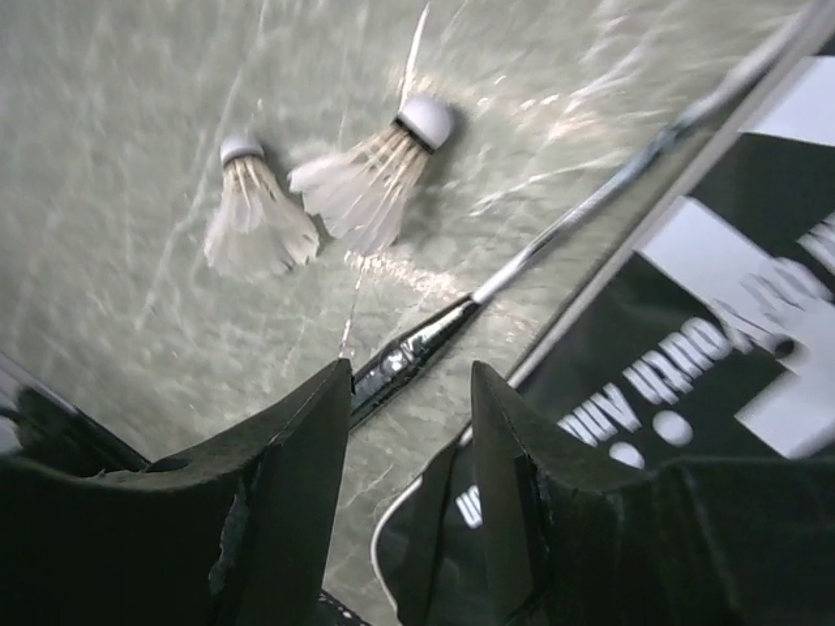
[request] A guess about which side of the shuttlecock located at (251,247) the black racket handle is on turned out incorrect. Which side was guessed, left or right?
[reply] left
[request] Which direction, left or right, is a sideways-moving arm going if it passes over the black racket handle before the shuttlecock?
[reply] left
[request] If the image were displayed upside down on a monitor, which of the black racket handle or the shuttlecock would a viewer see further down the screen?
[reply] the shuttlecock
